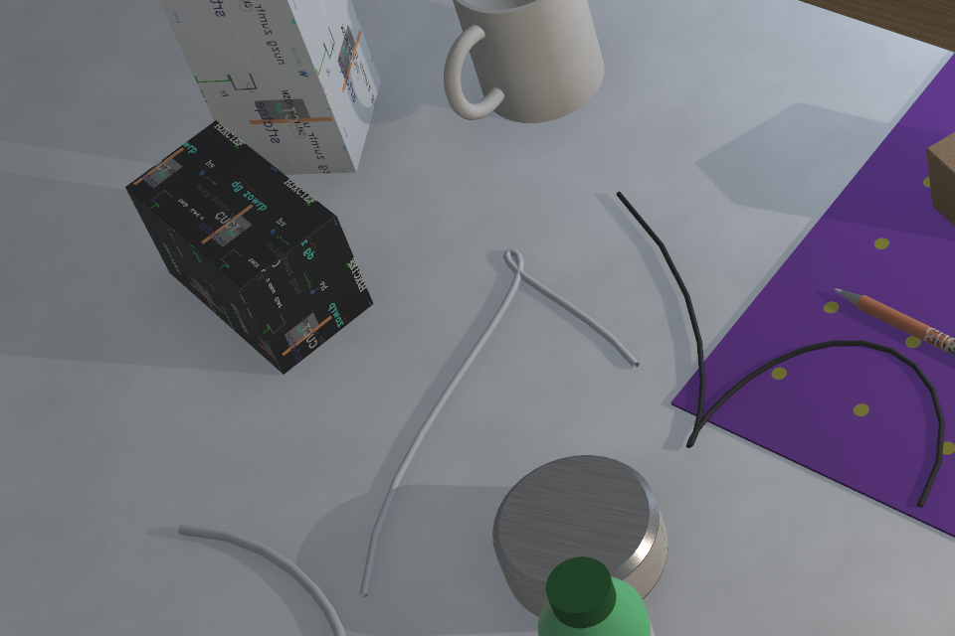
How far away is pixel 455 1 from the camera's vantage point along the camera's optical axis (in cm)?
129.8

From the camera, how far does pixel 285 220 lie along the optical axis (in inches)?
48.40

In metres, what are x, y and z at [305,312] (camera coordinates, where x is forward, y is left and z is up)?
(1.246, 0.096, 0.003)

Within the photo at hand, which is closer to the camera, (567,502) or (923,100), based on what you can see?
(567,502)

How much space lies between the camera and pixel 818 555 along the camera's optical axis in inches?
43.41

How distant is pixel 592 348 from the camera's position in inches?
48.08

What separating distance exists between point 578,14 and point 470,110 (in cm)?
8.5

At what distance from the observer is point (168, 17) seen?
1274 millimetres

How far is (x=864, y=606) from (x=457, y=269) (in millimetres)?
332

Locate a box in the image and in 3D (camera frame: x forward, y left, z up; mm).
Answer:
(251, 245), at (1223, 125, 40)

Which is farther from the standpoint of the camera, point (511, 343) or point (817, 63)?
point (817, 63)

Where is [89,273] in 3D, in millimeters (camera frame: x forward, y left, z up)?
(1352, 237, 27)

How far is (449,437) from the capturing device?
1205mm

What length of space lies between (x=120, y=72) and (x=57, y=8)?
0.094 m

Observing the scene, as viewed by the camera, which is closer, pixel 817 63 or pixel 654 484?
pixel 654 484

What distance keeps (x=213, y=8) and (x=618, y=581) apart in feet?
1.436

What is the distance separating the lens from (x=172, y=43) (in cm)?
147.3

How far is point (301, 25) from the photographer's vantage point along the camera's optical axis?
1.267 meters
